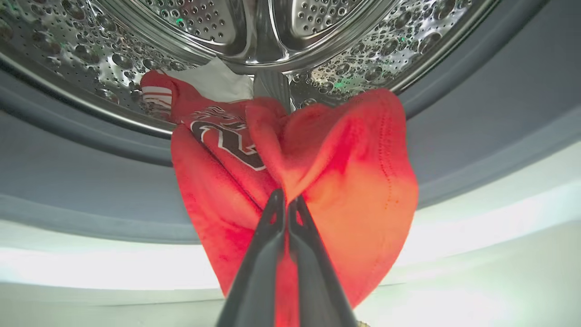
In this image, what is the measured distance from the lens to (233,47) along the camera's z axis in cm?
38.9

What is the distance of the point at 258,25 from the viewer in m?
0.38

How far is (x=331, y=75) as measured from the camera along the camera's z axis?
373 millimetres

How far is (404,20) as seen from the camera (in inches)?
12.47

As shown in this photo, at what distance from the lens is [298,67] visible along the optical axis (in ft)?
1.32

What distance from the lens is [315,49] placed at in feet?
1.29

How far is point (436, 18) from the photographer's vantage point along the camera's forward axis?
28.4cm

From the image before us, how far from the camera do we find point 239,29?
14.73 inches
